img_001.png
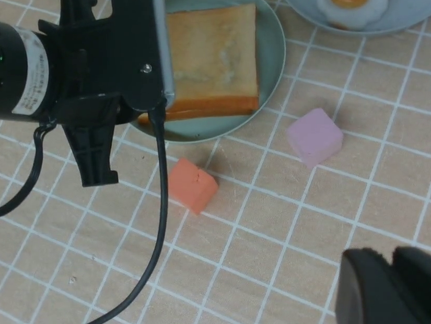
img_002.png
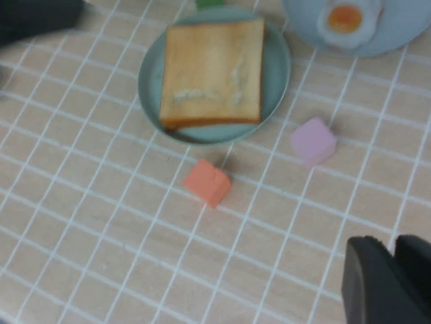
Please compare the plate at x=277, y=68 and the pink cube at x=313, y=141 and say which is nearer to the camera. the pink cube
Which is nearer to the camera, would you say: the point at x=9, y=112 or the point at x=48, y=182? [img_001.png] the point at x=9, y=112
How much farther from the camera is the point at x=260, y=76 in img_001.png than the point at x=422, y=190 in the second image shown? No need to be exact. 3 in
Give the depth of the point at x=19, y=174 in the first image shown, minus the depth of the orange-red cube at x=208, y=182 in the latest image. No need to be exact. 3 in
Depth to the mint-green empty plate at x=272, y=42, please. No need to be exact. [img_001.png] approximately 20 in
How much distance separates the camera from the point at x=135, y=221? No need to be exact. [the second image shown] approximately 19 in
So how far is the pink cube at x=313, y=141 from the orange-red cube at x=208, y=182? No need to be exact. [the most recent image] approximately 5 in
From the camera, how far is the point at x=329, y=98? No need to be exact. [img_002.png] approximately 19 in
